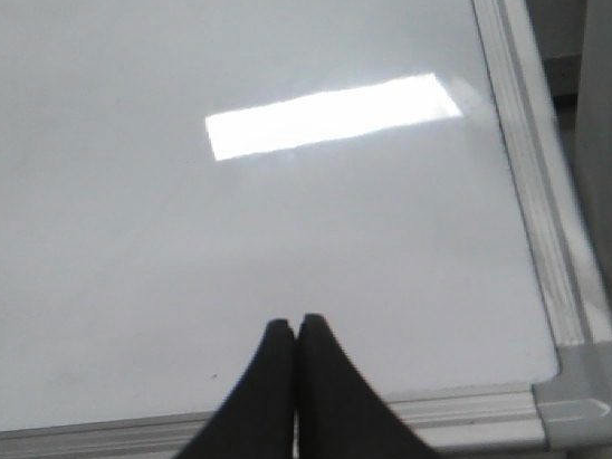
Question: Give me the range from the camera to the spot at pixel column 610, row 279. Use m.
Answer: It's 0.192 m away.

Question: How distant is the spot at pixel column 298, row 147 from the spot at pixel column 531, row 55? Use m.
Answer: Somewhere around 0.100 m.

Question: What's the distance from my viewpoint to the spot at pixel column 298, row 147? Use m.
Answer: Roughly 0.223 m.

